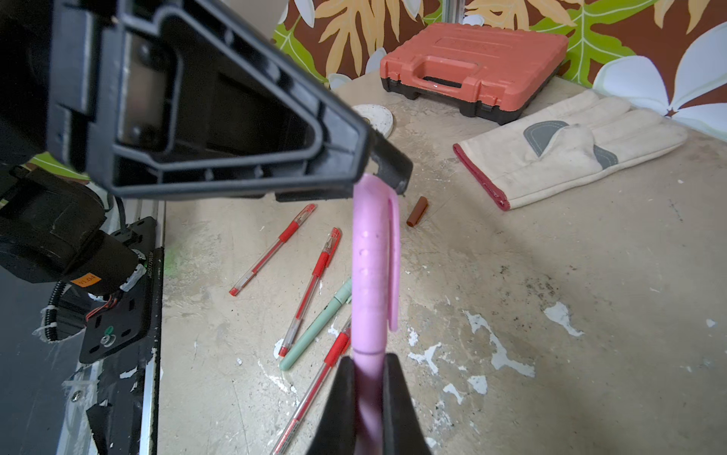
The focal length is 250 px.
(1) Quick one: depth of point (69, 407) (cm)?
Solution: About 26.2 centimetres.
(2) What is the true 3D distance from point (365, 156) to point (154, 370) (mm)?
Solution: About 345 millimetres.
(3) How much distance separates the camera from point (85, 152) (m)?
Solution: About 0.084 metres.
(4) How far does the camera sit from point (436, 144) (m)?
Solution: About 0.402 metres.
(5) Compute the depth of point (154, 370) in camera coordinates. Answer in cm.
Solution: About 27.4 centimetres.
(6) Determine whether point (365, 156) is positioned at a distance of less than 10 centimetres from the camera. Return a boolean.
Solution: True
